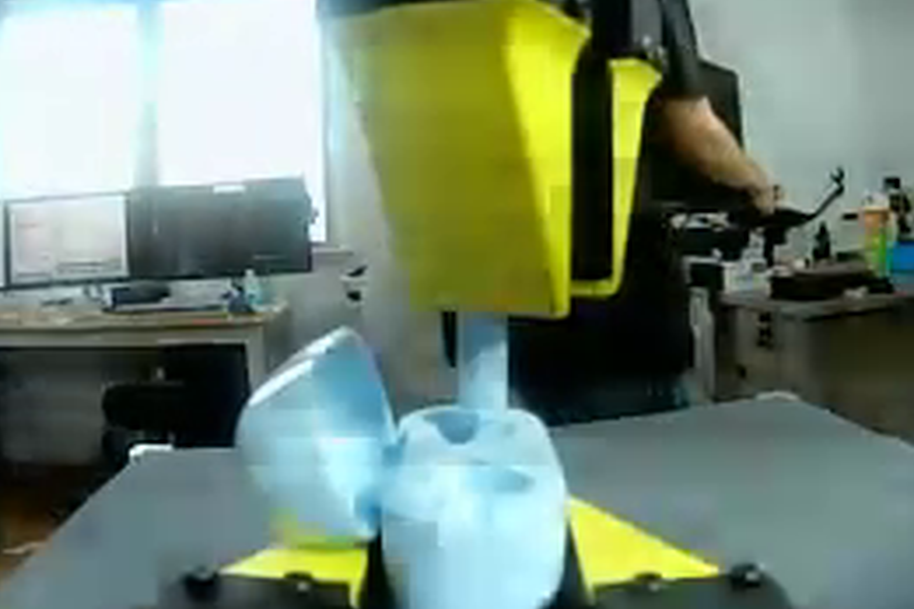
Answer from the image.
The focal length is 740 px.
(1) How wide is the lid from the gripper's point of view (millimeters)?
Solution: 22 millimeters
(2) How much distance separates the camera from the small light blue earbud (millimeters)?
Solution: 102 millimeters
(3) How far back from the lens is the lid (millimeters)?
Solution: 96 millimeters
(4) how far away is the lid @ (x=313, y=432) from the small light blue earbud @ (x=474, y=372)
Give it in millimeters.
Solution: 24 millimeters
